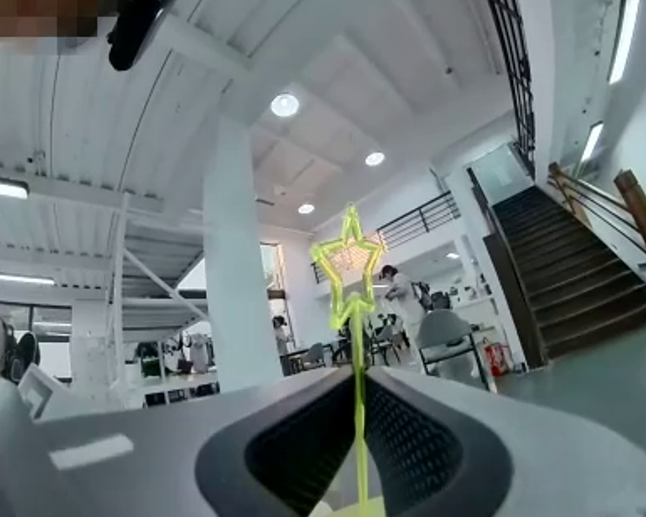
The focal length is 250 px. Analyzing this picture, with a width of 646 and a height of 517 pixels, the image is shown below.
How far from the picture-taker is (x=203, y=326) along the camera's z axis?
20.460 feet

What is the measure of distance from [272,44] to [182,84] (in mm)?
721

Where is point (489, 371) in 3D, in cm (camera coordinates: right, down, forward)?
(143.8, 104.1, 187.0)

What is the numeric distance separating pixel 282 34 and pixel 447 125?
6.34 m

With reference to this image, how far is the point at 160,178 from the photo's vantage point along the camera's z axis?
2.33m

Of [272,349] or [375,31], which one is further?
[375,31]

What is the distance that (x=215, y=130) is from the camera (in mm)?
1553

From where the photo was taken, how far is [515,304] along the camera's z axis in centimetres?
184.4

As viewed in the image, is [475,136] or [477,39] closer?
[477,39]

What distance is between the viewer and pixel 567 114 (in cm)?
191.3

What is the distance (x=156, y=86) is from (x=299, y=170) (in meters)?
6.45

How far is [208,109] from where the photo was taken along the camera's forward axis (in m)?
1.75

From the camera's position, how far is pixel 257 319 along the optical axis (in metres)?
1.28

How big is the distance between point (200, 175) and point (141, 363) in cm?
435.2

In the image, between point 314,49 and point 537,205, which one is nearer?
point 314,49

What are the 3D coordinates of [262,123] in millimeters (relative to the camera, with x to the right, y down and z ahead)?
(-1547, -3257, 5732)

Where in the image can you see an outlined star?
[349,257]

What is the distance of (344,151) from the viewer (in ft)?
23.77
